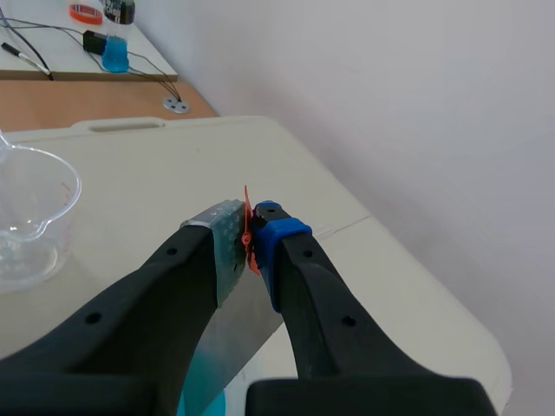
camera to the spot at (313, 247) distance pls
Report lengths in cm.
10 centimetres

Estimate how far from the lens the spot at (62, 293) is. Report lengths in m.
0.28 metres

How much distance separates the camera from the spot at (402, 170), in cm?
62 centimetres

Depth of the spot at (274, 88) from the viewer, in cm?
79 centimetres

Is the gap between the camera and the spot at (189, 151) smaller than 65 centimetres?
Yes

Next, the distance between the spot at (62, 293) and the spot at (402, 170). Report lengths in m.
0.55 metres

